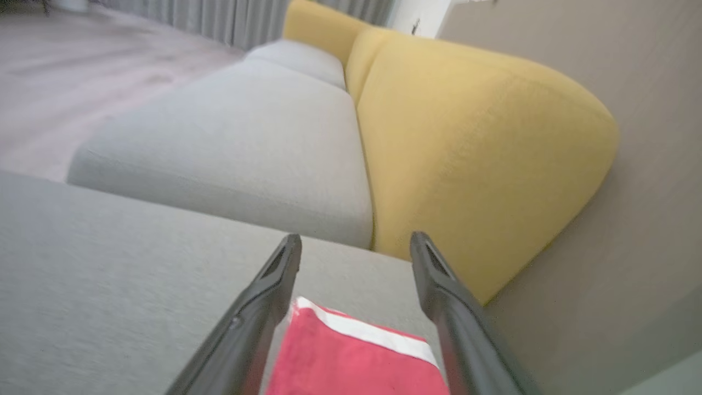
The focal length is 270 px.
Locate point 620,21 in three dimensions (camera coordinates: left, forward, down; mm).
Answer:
(-542, 506, -400)

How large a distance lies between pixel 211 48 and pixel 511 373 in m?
3.29

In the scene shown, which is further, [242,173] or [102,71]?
[102,71]

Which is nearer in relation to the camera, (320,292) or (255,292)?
(255,292)

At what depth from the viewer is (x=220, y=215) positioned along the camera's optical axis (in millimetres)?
472

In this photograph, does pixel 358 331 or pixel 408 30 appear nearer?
pixel 358 331

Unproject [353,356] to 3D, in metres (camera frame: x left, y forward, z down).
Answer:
(-0.002, 0.231, 0.117)

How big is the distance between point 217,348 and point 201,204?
0.46m

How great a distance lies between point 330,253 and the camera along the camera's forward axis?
385 mm

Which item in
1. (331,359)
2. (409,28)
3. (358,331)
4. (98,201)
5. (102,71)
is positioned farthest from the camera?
(409,28)

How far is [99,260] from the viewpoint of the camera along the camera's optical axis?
0.25 meters

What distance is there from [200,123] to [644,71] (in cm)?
84.0

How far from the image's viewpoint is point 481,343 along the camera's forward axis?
0.215ft

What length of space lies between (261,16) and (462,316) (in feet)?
11.82

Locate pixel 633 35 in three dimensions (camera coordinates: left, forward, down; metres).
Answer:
(-0.537, 0.478, -0.351)

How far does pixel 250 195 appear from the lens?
1.580 feet

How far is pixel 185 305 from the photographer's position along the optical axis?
0.25 metres

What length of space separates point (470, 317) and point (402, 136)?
575 millimetres

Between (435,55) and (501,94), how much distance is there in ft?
1.01

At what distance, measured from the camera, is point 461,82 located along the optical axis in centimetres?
45.4

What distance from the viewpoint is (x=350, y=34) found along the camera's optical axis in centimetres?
219.6

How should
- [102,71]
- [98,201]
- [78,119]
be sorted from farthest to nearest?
[102,71], [78,119], [98,201]

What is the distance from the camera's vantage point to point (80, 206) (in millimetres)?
291
